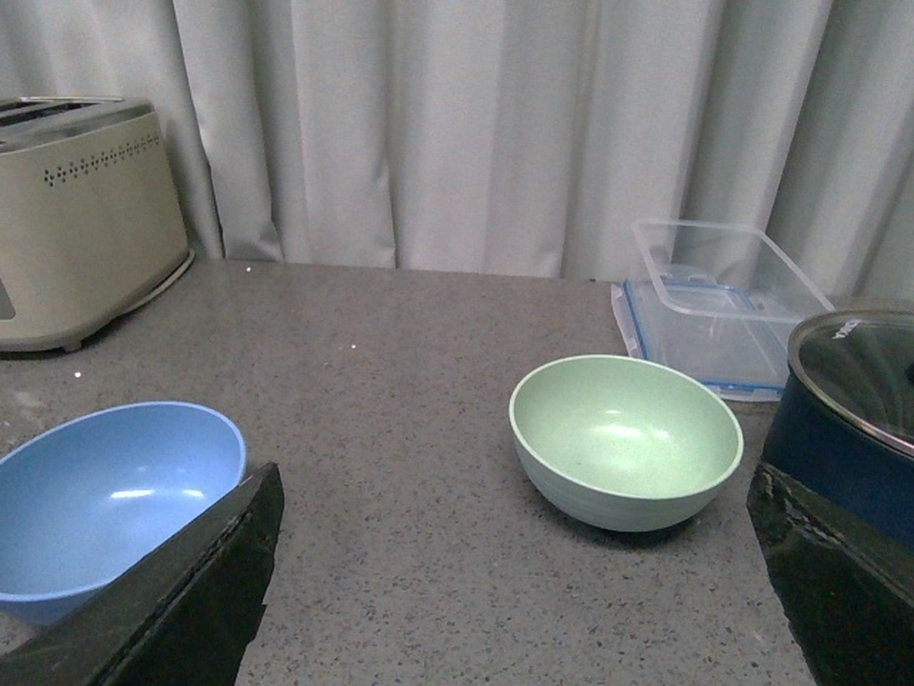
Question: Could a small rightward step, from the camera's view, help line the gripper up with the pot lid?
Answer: Yes.

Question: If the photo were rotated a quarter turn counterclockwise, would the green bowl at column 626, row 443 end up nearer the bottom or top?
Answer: Top.

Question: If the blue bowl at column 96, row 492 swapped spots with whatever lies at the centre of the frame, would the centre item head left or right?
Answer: Left.

